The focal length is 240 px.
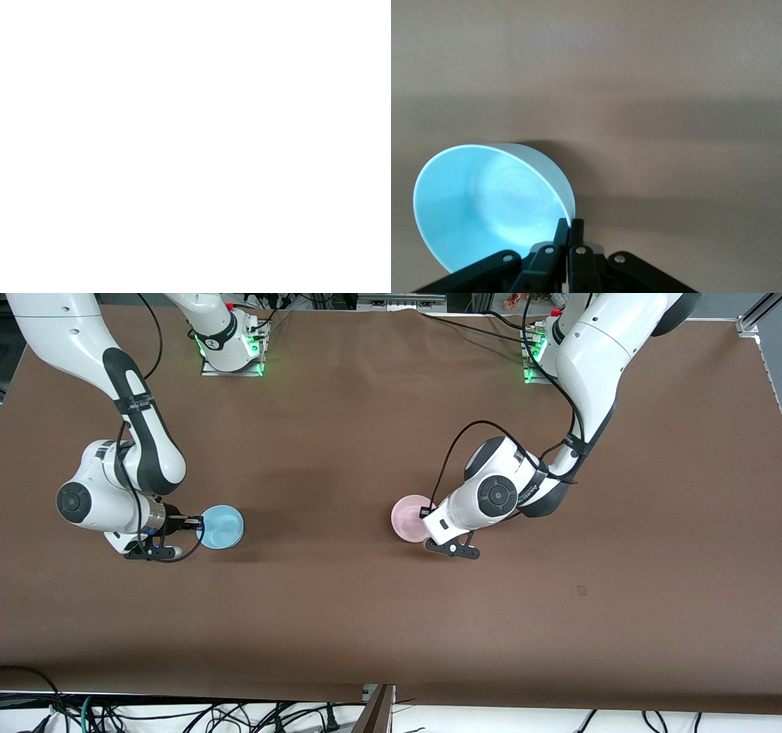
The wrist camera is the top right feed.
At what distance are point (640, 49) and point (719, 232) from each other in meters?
0.161

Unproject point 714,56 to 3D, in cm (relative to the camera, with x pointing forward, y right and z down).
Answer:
(15.9, 8.6, -6.2)

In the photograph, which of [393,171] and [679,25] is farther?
[393,171]

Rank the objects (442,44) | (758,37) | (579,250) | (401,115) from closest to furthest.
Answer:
(579,250), (758,37), (442,44), (401,115)

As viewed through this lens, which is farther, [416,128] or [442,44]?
[416,128]

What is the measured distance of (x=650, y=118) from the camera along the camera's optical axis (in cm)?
17.6

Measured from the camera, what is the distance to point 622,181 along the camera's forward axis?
0.193 m

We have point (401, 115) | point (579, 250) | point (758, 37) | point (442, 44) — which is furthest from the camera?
point (401, 115)

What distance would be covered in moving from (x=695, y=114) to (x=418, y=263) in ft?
1.002

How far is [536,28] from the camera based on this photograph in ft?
0.549

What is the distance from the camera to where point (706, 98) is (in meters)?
0.168

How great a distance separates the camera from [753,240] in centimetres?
19.5

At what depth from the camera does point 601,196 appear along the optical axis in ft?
0.653

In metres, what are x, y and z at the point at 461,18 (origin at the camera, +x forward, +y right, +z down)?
(0.171, -0.092, -0.094)

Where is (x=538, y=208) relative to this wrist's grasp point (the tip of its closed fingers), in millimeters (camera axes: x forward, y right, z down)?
(34, -30, -9)

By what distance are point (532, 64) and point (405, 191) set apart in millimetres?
175

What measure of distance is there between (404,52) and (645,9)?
185 millimetres

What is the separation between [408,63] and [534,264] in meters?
0.186

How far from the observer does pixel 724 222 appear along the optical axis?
7.59 inches

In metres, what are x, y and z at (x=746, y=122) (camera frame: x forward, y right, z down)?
(0.169, 0.114, -0.018)

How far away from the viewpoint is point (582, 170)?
0.638ft

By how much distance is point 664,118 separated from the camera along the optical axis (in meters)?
0.175

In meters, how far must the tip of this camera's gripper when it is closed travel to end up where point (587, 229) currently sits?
0.049

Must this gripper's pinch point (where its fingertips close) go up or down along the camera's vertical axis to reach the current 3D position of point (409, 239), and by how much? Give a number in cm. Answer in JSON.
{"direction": "down", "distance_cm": 3.4}

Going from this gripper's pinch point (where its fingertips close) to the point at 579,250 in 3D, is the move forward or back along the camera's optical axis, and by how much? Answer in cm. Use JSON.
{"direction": "back", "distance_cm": 4.7}

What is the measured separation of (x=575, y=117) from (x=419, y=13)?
0.454 feet
